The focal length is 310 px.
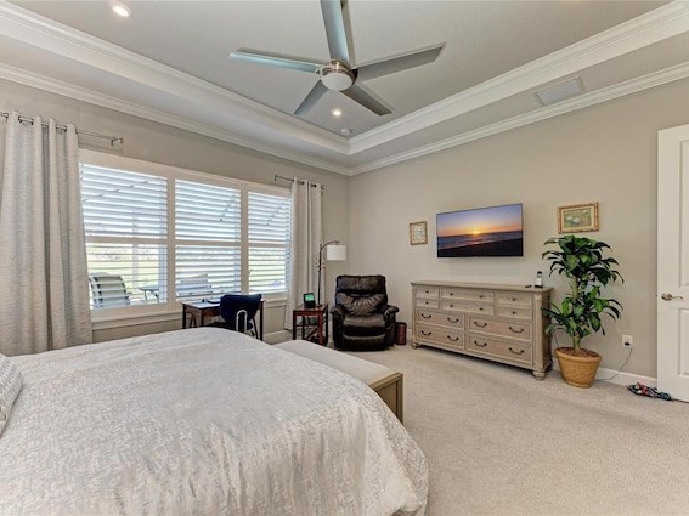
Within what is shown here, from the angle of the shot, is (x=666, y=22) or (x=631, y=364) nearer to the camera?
(x=666, y=22)

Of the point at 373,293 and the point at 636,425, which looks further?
the point at 373,293

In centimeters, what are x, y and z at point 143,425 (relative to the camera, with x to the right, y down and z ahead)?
(-70, 59, 112)

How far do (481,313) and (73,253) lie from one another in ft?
13.8

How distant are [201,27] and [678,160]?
4.05 meters

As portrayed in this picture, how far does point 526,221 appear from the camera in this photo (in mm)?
3556

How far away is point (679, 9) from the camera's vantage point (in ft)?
6.85

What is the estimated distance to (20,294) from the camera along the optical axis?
2.75 m

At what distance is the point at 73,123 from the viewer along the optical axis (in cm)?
309

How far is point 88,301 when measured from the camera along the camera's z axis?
3058mm

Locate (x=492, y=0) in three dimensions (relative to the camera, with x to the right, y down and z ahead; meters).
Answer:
(1.04, -1.79, 2.12)

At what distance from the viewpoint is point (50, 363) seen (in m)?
1.78

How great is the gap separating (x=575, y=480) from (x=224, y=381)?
6.52 ft

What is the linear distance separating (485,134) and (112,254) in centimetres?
445

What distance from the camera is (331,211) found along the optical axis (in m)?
5.37

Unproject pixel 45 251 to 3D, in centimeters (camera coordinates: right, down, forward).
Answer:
(-266, -6, 289)

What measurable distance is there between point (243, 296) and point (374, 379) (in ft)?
6.88

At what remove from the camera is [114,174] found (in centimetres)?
329

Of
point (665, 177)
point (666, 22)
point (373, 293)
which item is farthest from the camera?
point (373, 293)

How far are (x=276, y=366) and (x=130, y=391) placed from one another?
2.13 feet

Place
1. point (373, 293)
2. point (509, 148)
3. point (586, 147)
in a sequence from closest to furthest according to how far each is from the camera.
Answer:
point (586, 147)
point (509, 148)
point (373, 293)

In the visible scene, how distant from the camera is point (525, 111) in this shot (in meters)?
3.35
